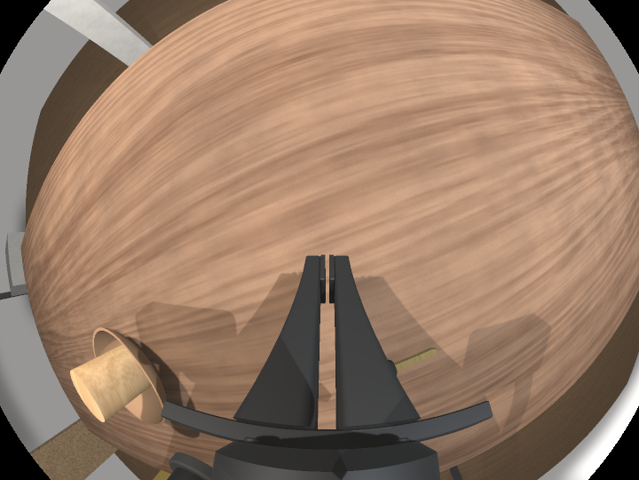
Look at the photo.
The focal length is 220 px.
The bowl at 146,400 and the key at 412,360: which of them is farther from the lens?
The bowl
Say the depth of the cylinder at 116,376. Round it. Say it as you would aloud.
Eleven centimetres
Of the spot at 378,423 and the spot at 339,27, which is a longer way from the camera?
The spot at 339,27
I'd like the distance from the camera to the spot at 560,295. Round it. Say it as you would aloud.
Eleven centimetres
Compute the depth of the spot at 300,46 in camera coordinates. Round it. Say it as you would aloud.
Thirteen centimetres
